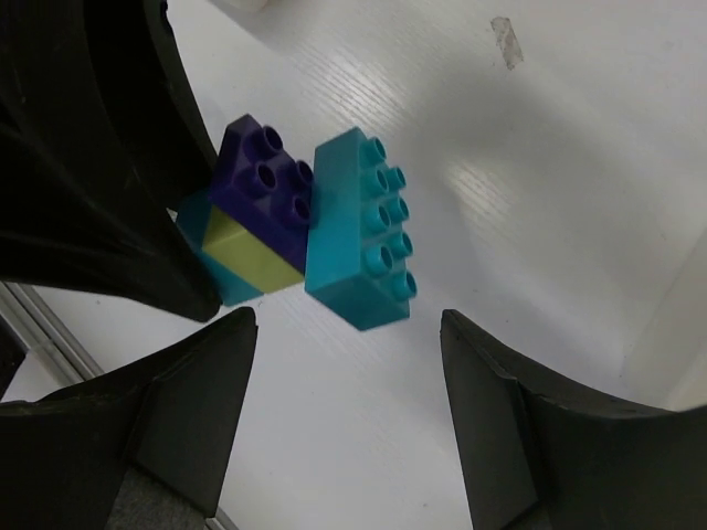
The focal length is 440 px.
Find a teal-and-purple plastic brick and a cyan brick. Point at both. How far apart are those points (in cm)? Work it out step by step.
Teal-and-purple plastic brick: at (359, 247), depth ≈ 12.4 cm
Cyan brick: at (194, 210), depth ≈ 14.7 cm
Difference across the image ≈ 5.8 cm
Depth difference = 14.7 - 12.4 = 2.3 cm
Distance = √(difference across the image² + depth difference²) = √(5.8² + 2.3²) = 6.2 cm
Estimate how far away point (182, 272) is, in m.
0.13
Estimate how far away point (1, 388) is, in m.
0.41
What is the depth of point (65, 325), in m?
0.38
